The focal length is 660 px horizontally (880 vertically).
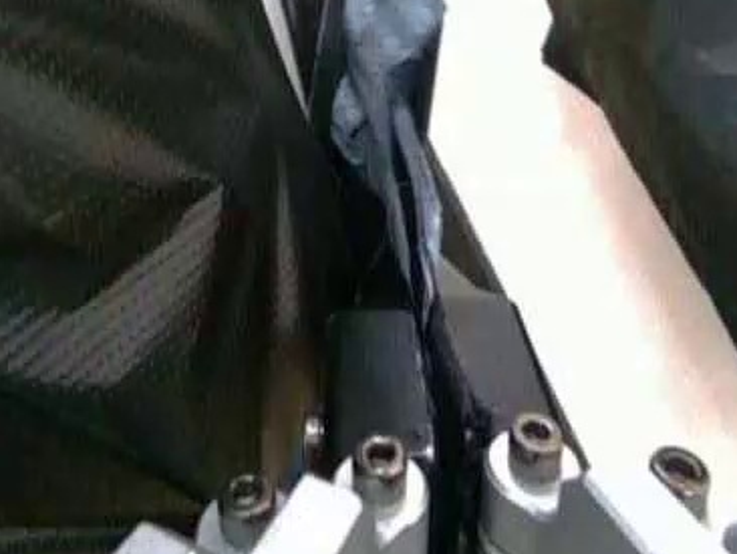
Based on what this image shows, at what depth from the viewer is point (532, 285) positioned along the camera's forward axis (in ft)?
1.67

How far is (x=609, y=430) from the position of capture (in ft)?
1.49

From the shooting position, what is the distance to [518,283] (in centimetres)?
51.9

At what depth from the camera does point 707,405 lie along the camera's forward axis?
391 mm

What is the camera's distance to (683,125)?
0.32m

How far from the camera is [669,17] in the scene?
32.2 centimetres
